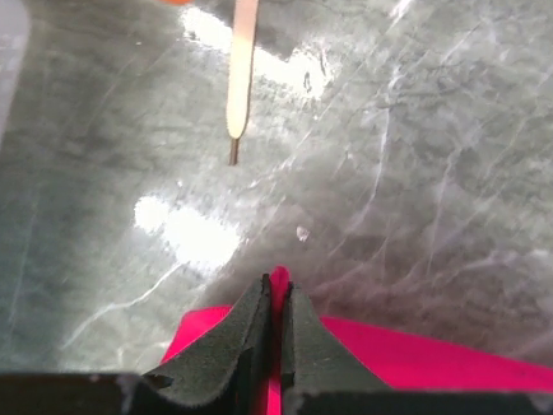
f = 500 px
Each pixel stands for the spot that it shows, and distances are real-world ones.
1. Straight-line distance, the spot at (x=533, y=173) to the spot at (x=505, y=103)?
about 37 mm
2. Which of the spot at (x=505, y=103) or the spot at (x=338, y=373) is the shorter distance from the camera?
the spot at (x=338, y=373)
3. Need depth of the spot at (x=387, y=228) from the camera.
about 250 mm
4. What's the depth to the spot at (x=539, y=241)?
about 241 mm
